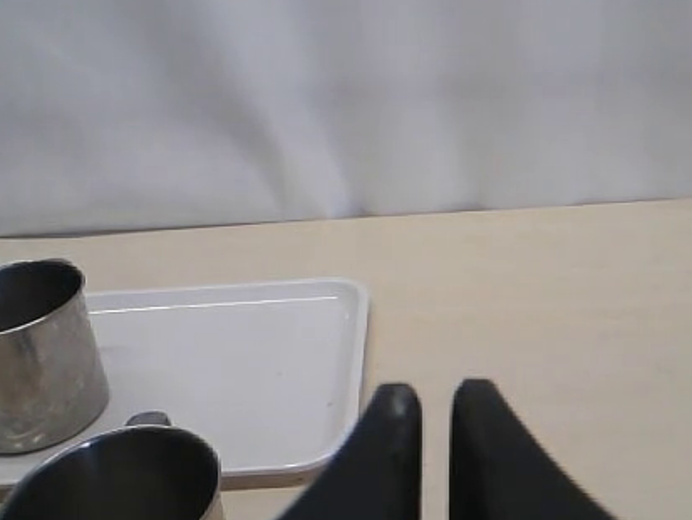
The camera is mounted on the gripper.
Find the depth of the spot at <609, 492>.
In this image, the depth of the spot at <609, 492> is roughly 409 millimeters.
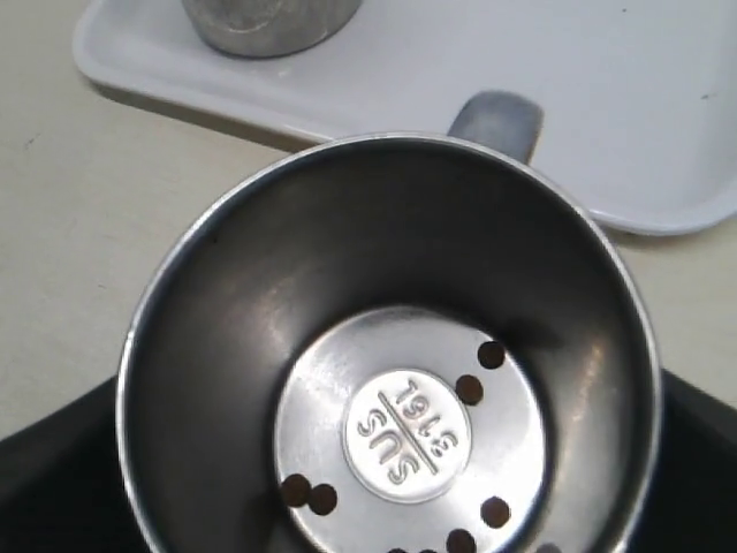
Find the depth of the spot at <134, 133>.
In this image, the depth of the spot at <134, 133> is roughly 234 millimeters.
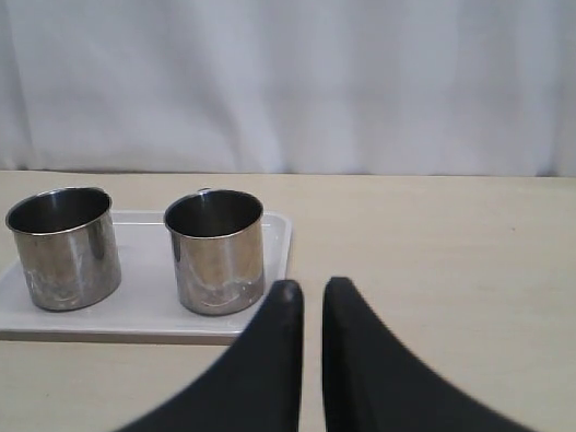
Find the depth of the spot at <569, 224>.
In this image, the depth of the spot at <569, 224> is roughly 603 millimeters.
